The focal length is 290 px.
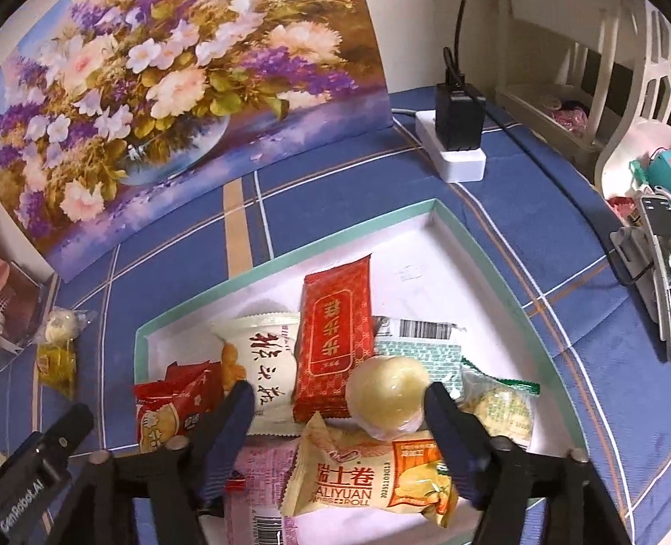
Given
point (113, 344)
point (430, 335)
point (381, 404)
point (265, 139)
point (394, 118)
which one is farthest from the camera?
point (394, 118)

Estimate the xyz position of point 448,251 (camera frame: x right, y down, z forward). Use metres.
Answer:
(0.093, -0.019, 0.230)

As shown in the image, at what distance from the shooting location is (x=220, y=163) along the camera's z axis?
333 millimetres

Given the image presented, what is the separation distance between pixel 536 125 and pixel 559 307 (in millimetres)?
327

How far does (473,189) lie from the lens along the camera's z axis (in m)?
0.27

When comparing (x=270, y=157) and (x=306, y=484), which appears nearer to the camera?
(x=306, y=484)

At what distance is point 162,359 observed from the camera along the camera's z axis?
22.5cm

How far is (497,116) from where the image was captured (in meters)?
0.35

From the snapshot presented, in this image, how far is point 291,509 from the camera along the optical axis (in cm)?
12.0

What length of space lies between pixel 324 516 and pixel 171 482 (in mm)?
143

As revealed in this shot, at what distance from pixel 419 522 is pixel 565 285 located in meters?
0.22

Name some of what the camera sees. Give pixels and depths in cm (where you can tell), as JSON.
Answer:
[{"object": "stand", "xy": [644, 282]}, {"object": "flower painting", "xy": [165, 91], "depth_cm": 24.6}, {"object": "black adapter", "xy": [457, 129], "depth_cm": 24.0}]

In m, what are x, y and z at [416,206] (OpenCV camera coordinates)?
(0.066, -0.055, 0.228)

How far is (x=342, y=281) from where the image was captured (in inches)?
8.24

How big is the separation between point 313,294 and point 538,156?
1.094 ft

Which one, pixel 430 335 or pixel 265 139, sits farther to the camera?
pixel 265 139

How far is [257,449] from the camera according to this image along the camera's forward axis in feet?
0.48

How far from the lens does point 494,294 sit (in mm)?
190
